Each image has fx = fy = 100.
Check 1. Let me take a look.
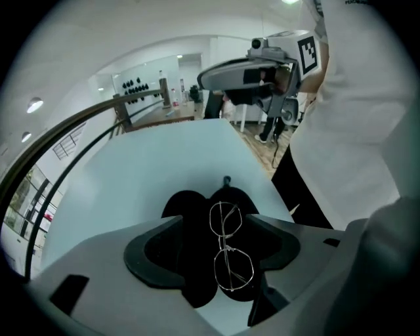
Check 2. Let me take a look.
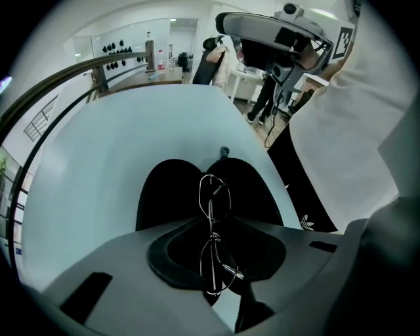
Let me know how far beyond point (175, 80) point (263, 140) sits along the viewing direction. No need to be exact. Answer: roughly 37 inches
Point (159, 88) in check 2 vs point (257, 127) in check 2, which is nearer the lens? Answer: point (159, 88) in check 2
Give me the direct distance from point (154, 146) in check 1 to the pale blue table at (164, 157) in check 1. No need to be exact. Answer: roughly 4 inches
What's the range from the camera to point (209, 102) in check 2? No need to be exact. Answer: roughly 12 inches
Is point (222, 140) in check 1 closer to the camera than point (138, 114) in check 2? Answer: no
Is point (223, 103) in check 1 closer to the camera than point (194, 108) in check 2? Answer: no
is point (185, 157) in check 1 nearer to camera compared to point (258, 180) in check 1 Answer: no
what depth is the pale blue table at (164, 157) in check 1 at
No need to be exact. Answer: roughly 12 inches
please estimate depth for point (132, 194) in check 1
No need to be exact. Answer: roughly 8 inches
